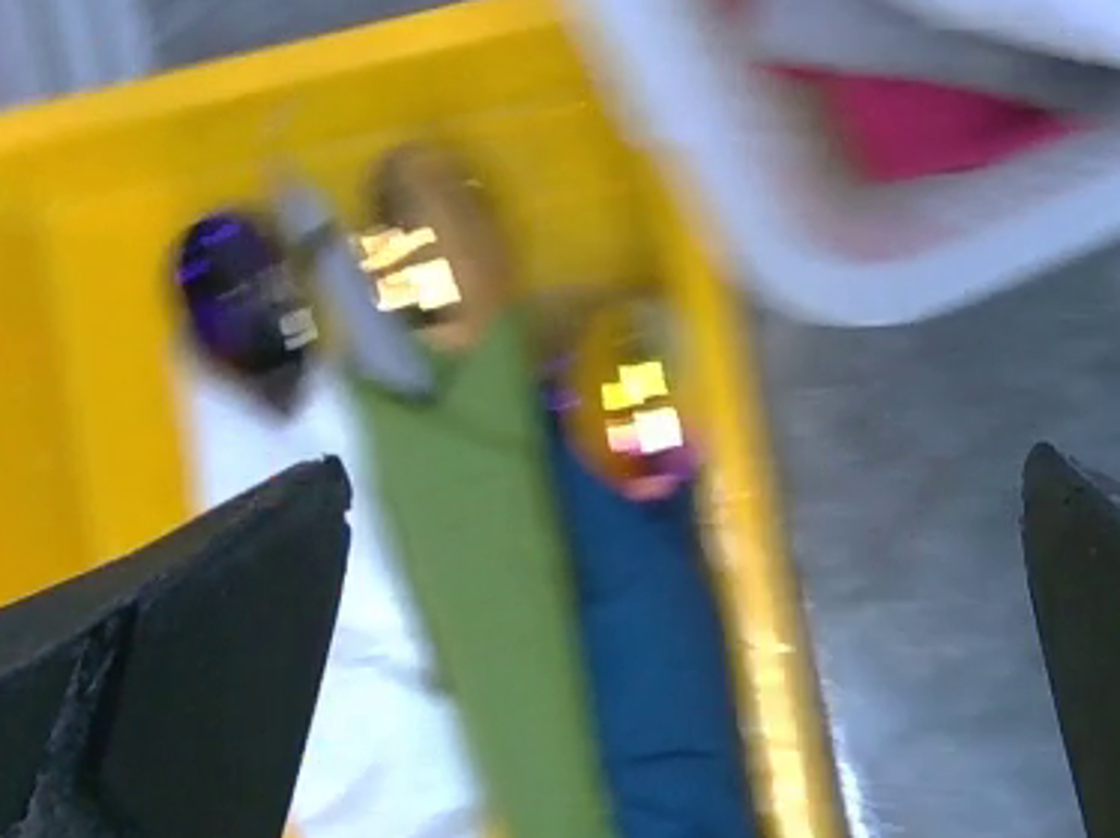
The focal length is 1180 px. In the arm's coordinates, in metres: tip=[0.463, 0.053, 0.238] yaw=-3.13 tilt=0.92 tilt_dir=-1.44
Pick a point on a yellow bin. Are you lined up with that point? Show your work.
Yellow bin: pixel (28, 225)
Spot straight below the gripper: (798, 419)
Error right in the image: about -0.259 m
Error up in the image: about 0.065 m
Image right, in the arm's axes = (cos(yaw), sin(yaw)) = (cos(-3.13), sin(-3.13)) = (-1.000, -0.012)
Image up, in the arm's axes = (-sin(yaw), cos(yaw)) = (0.012, -1.000)
Move = error right * image right + error up * image up = -0.259 * (-1.000, -0.012) + 0.065 * (0.012, -1.000) = (0.260, -0.062) m
New position = tip + move = (0.463, 0.053) + (0.260, -0.062) = (0.723, -0.009) m
Distance to move = sqrt(0.260^2 + (-0.062)^2) = 0.267 m
Lined up (within 0.02 m)? 0.267 >= 0.02, so no
